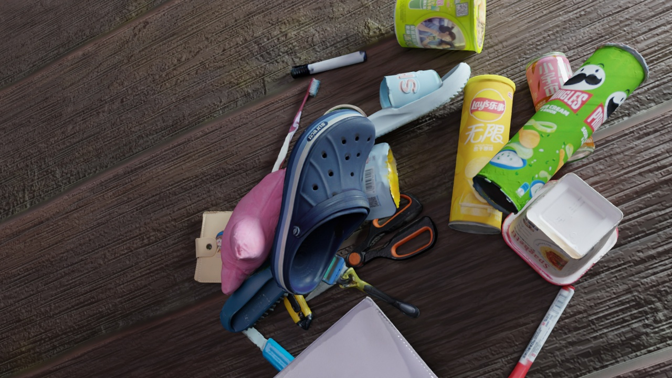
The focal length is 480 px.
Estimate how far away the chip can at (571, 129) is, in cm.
59.3
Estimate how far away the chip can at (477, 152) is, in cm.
67.0
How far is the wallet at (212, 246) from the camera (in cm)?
76.6
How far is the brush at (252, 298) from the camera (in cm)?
68.6
